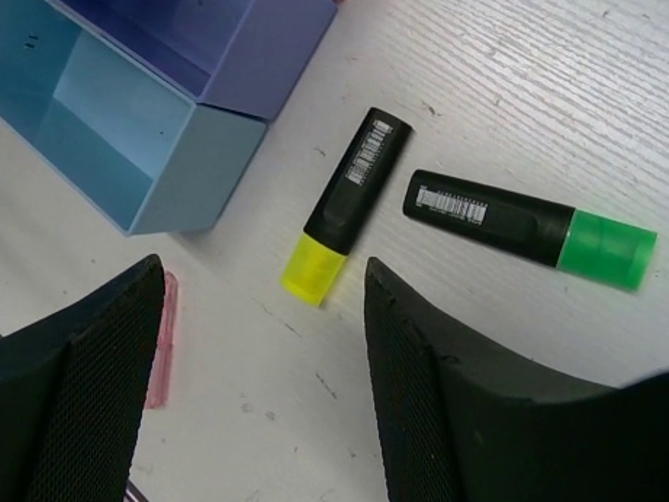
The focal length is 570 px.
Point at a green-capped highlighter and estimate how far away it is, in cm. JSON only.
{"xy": [584, 244], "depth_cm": 23.6}
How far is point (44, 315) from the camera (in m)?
0.402
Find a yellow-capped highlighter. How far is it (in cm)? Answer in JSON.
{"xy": [333, 229], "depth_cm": 28.7}
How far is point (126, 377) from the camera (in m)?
0.115
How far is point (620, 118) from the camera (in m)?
0.244
